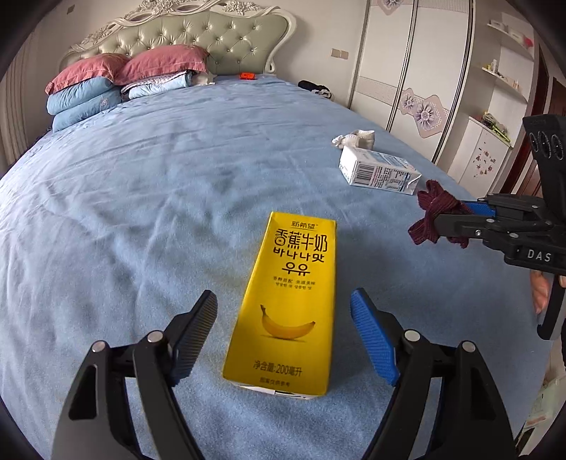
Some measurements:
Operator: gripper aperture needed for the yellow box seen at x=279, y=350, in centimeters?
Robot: 4.7
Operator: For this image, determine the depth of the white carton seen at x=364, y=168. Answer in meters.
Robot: 0.251
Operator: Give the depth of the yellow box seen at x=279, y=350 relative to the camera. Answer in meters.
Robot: 0.091
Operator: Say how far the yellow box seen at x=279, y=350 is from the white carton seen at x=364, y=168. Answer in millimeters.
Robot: 235
